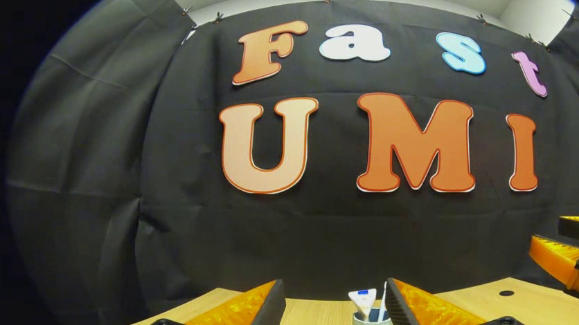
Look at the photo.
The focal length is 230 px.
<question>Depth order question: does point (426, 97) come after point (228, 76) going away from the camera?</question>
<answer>No.</answer>
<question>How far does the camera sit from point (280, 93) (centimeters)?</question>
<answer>About 66.9 centimetres.</answer>
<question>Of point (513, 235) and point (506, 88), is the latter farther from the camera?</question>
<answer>Yes.</answer>
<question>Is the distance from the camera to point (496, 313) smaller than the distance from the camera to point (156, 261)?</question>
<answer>Yes.</answer>
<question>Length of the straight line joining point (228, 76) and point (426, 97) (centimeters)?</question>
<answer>About 66.6 centimetres.</answer>
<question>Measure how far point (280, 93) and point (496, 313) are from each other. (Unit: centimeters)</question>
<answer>About 99.8 centimetres.</answer>
